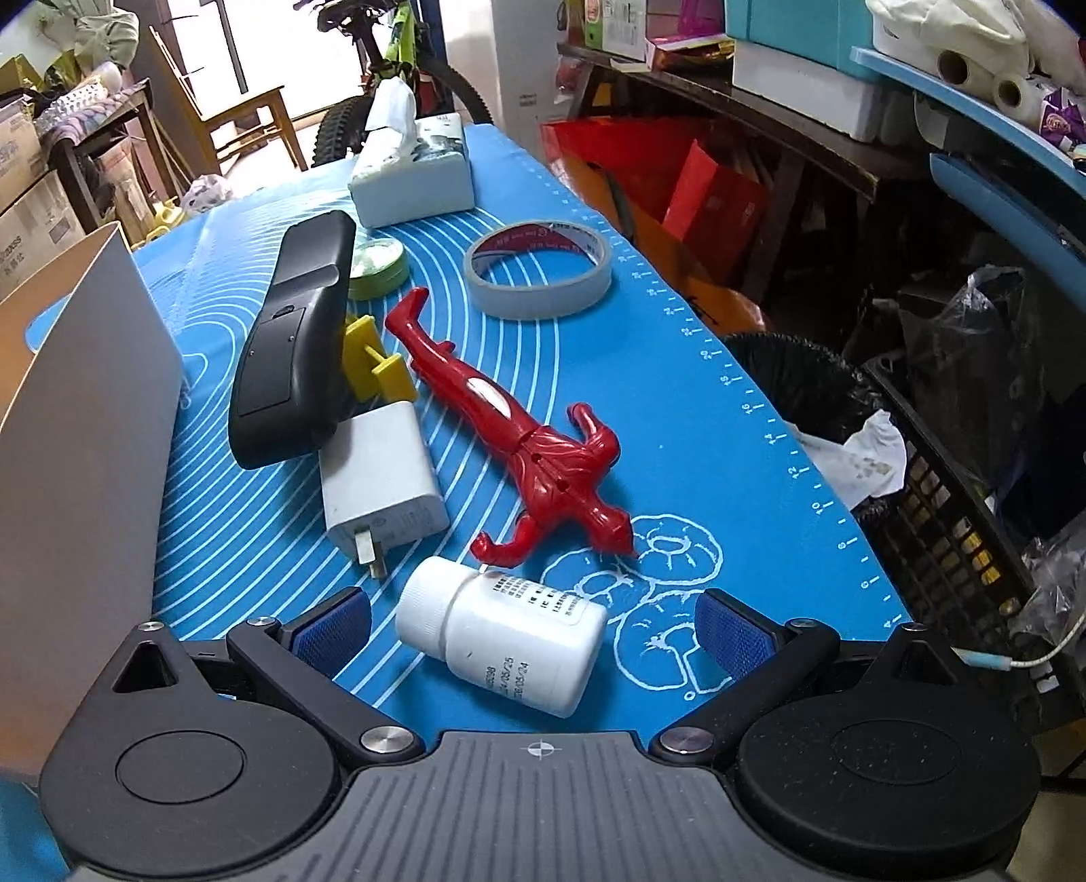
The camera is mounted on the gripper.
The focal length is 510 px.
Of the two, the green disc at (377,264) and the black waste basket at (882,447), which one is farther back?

The black waste basket

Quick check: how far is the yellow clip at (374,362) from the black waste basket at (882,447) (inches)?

18.5 inches

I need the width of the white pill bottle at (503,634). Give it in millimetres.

35 millimetres

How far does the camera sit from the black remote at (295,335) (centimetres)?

18.9 centimetres

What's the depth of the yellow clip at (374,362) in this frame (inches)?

8.8 inches

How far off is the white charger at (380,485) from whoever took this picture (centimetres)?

18.2 centimetres

